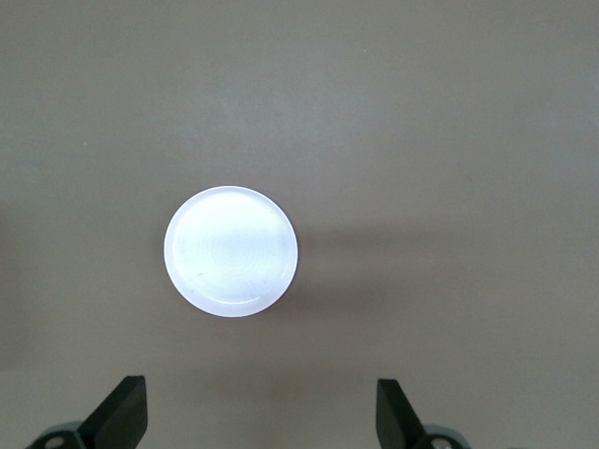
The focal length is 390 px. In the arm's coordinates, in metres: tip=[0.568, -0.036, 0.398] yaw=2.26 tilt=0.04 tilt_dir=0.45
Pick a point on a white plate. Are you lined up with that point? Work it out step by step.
White plate: at (230, 243)
Spot straight below the gripper: (282, 245)
Error right in the picture ≈ -0.072 m
Error up in the picture ≈ 0.004 m
Picture right, in the arm's axes = (cos(yaw), sin(yaw)) = (cos(2.26), sin(2.26)) = (-0.636, 0.772)
Picture up, in the arm's axes = (-sin(yaw), cos(yaw)) = (-0.772, -0.636)
Move = error right * picture right + error up * picture up = -0.072 * (-0.636, 0.772) + 0.004 * (-0.772, -0.636) = (0.043, -0.058) m
New position = tip + move = (0.568, -0.036) + (0.043, -0.058) = (0.611, -0.094) m
Distance to move = sqrt(0.043^2 + (-0.058)^2) = 0.072 m
Lined up (within 0.02 m)? 0.072 >= 0.02, so no
